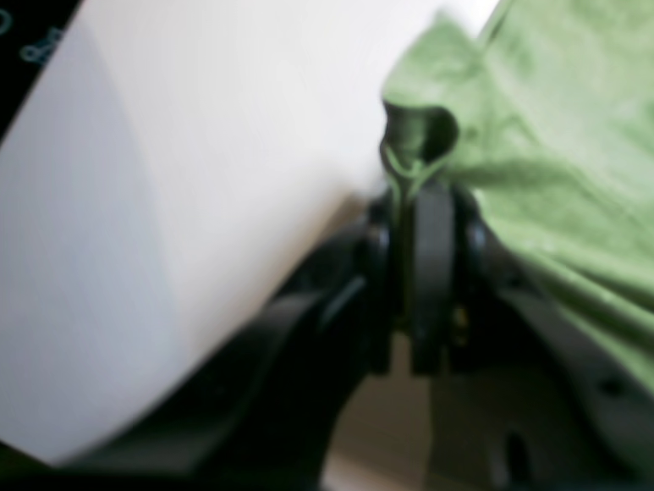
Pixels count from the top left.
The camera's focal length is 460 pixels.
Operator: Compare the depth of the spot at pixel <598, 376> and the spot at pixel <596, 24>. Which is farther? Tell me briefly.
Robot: That's the spot at pixel <596, 24>.
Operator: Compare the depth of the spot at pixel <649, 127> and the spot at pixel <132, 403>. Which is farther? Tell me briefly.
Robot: That's the spot at pixel <132, 403>.
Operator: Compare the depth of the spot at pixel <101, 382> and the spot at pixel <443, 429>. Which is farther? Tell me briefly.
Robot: That's the spot at pixel <101, 382>.
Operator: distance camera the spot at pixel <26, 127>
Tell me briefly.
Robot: Roughly 26.8cm.
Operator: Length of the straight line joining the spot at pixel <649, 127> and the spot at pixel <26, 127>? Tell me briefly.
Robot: That's roughly 31.6cm.
